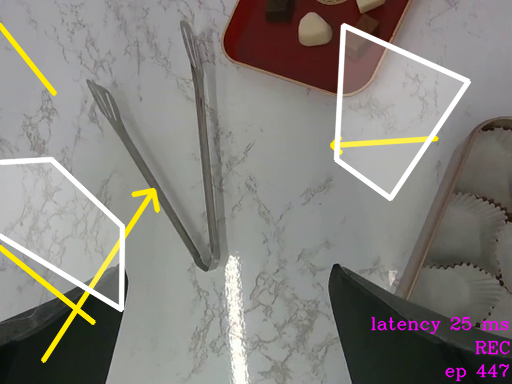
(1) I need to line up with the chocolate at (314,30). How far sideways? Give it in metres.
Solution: 0.088 meters to the right.
